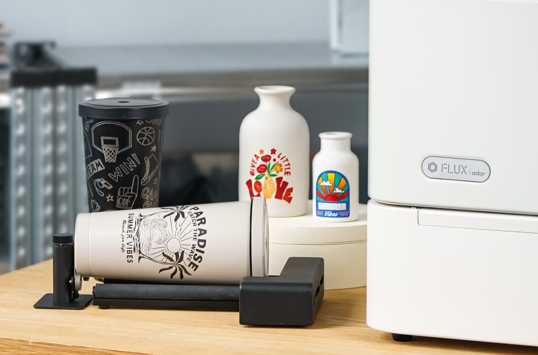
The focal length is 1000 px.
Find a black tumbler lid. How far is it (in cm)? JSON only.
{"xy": [123, 108], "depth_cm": 108.7}
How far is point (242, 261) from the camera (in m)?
1.03
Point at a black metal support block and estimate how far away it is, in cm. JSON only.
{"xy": [283, 295], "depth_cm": 99.4}
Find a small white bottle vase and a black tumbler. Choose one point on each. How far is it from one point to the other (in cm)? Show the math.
Small white bottle vase: pixel (275, 154), depth ~ 114.7 cm
Black tumbler: pixel (123, 151), depth ~ 109.8 cm
Offset across the image ~ 16.7 cm
Depth offset = 114.7 - 109.8 = 4.9 cm
Straight-line distance = sqrt(offset across the image**2 + depth offset**2) = sqrt(16.7**2 + 4.9**2) = 17.4 cm
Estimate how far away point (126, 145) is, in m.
1.10
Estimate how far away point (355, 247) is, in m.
1.13
